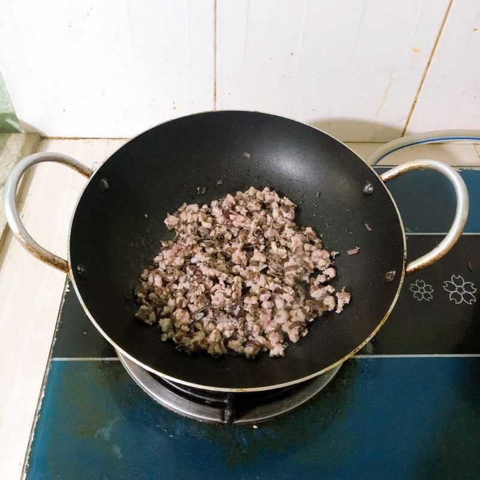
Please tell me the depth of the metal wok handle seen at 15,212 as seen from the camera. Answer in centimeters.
54.3

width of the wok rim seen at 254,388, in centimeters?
29.3

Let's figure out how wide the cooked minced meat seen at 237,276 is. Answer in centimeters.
21.1

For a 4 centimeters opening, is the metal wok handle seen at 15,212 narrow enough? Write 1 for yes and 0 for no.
0

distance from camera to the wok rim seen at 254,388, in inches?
20.8

